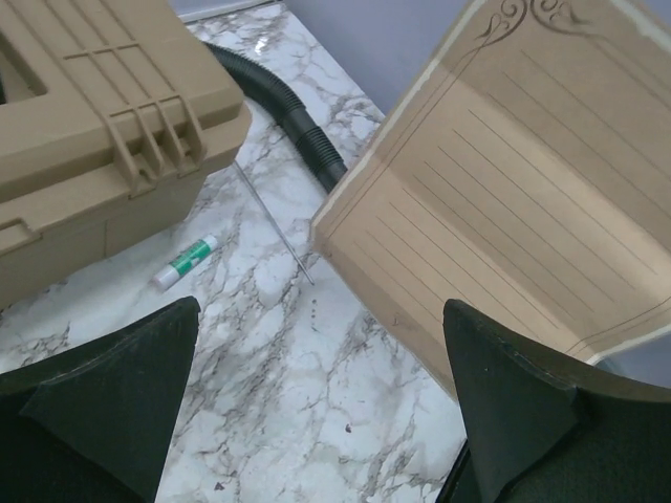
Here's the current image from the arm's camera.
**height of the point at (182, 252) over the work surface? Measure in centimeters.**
0.0

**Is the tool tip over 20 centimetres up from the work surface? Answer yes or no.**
yes

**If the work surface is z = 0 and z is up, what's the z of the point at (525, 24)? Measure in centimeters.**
38.9

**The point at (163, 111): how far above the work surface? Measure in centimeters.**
22.0

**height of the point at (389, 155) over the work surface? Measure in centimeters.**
29.9

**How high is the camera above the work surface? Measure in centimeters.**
45.2

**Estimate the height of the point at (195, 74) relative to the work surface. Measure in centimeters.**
21.9

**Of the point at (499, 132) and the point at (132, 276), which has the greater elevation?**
point at (499, 132)

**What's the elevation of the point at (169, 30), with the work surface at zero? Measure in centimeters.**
21.9

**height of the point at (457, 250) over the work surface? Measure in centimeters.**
29.0

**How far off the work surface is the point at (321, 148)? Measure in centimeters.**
4.0

